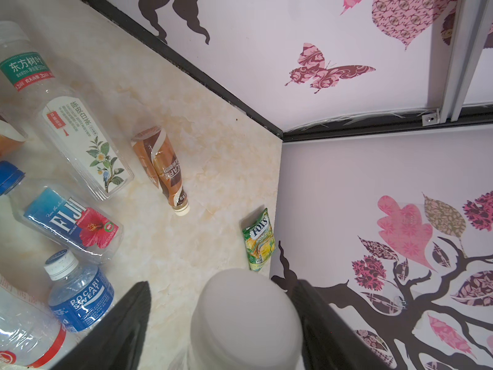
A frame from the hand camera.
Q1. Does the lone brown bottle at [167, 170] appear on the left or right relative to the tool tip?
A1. I'd say left.

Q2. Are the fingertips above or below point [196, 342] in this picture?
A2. The fingertips appear above point [196, 342] in the picture.

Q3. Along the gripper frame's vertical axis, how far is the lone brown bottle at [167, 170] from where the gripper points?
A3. The up/down move of the end effector in its own frame that lines it up with the lone brown bottle at [167, 170] is 58 mm down.

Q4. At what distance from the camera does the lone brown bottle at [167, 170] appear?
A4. The camera is 345 mm from the lone brown bottle at [167, 170].

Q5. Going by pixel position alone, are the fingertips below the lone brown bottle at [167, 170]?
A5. Yes.

